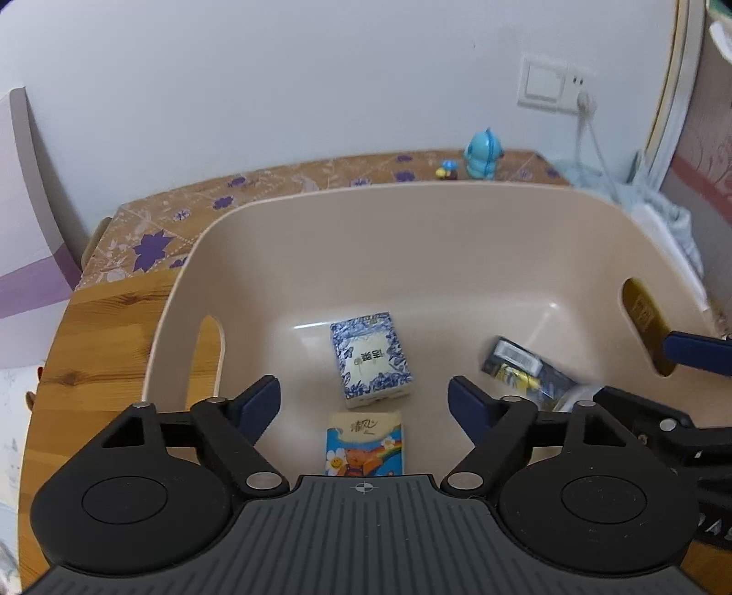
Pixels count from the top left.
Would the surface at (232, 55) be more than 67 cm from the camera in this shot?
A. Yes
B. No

B

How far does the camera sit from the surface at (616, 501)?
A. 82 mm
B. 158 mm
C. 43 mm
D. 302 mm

C

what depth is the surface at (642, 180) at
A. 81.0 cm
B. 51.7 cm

B

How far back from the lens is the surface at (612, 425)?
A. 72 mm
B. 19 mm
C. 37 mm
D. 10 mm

A

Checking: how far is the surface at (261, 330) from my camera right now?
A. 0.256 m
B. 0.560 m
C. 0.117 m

A

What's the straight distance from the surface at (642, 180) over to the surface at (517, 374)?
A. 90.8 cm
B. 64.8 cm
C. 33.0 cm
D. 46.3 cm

B

